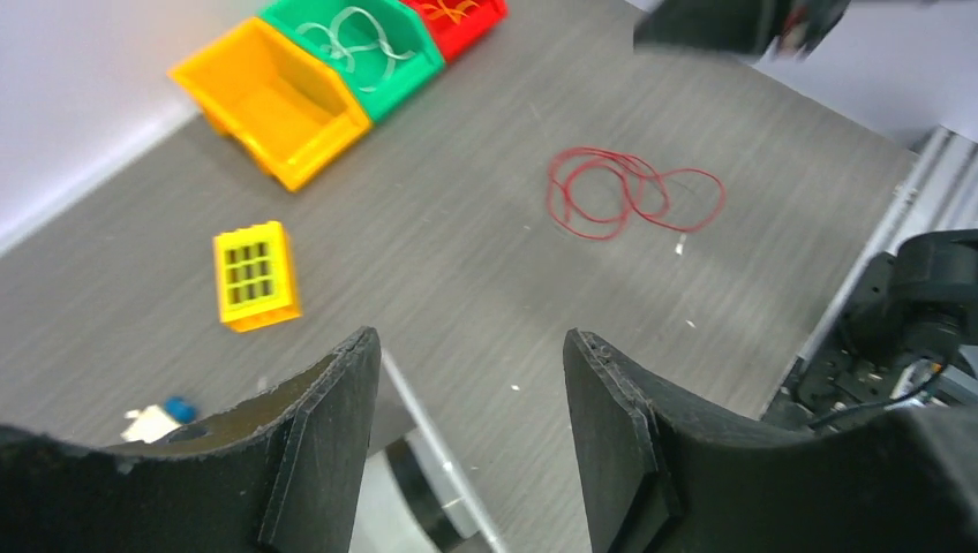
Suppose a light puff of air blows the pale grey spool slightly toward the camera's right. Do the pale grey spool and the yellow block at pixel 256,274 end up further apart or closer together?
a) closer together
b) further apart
b
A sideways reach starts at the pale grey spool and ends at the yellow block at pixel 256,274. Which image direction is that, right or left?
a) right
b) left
b
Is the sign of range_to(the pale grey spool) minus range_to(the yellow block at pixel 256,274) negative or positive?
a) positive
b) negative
b
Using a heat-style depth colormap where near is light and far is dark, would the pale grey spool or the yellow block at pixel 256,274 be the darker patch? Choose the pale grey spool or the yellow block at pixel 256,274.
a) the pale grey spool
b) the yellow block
b
